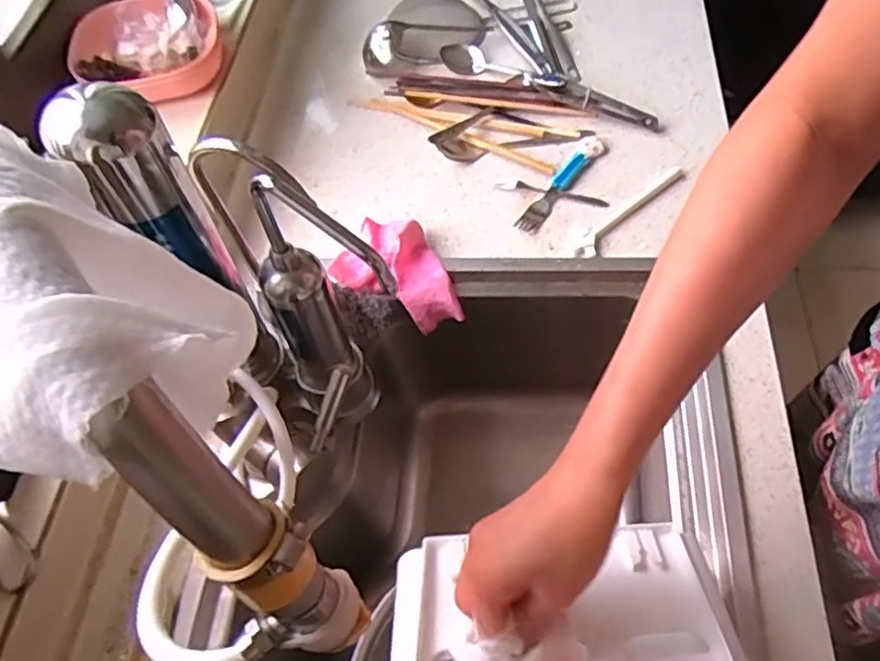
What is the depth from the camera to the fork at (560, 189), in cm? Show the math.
Edge pixels: (598, 139), (521, 231)
True size parallel to the image plane ≈ 13.2 cm
Apparent size = sqrt((598 - 521)^2 + (231 - 139)^2) = 120 px
Focal length ≈ 670 px
Distance from the camera = focal length * true size / apparent size = 670 * 13.2 / 120 = 73.7 cm
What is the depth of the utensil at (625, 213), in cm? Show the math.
Edge pixels: (575, 256), (678, 167)
True size parallel to the image plane ≈ 14.6 cm
Apparent size = sqrt((678 - 575)^2 + (256 - 167)^2) = 136 px
Distance from the camera = focal length * true size / apparent size = 670 * 14.6 / 136 = 71.9 cm
